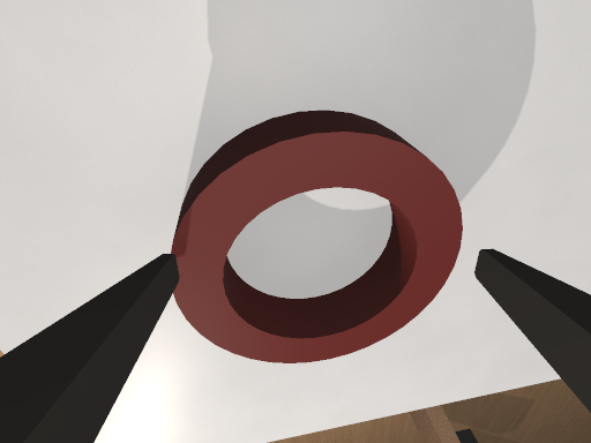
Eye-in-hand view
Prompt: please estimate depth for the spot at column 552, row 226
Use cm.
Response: Its depth is about 16.7 centimeters.

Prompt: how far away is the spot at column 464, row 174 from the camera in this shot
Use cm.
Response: Around 14.0 centimeters.

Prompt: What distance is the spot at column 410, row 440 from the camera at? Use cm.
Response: 192.5 centimeters, roughly.

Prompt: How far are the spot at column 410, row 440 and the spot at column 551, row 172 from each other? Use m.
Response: Just about 2.287 meters.

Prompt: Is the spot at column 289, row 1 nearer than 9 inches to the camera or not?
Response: Yes.

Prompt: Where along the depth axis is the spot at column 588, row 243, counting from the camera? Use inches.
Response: Roughly 7.0 inches from the viewpoint.

